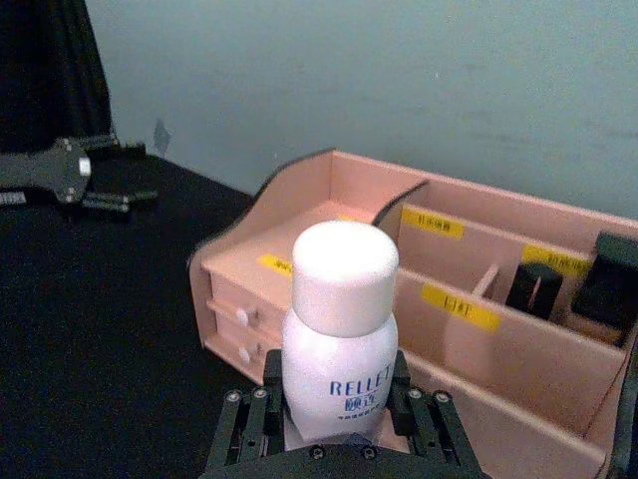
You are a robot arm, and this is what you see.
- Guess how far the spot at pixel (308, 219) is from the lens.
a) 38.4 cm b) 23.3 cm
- a)
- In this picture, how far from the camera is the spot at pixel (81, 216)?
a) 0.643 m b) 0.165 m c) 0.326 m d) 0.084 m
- c)
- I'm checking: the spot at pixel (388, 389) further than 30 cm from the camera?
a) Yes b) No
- b)
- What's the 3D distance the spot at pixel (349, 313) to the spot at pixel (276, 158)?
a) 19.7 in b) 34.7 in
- a)
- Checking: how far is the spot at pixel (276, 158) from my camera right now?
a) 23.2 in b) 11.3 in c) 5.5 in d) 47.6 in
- a)
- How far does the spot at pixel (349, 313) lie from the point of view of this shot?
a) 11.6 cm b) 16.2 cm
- a)
